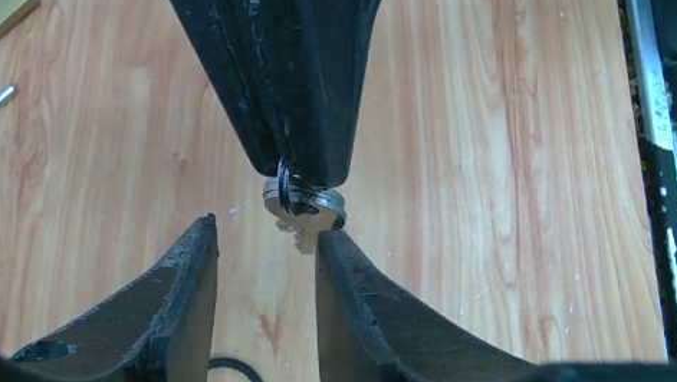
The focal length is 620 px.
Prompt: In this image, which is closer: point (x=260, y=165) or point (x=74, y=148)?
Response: From the camera's viewpoint, the closer of point (x=260, y=165) and point (x=74, y=148) is point (x=260, y=165).

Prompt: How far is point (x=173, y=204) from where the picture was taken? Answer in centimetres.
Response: The distance from the camera to point (x=173, y=204) is 36.7 centimetres.

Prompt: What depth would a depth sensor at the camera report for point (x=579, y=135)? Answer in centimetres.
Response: The picture puts point (x=579, y=135) at a depth of 36.5 centimetres.

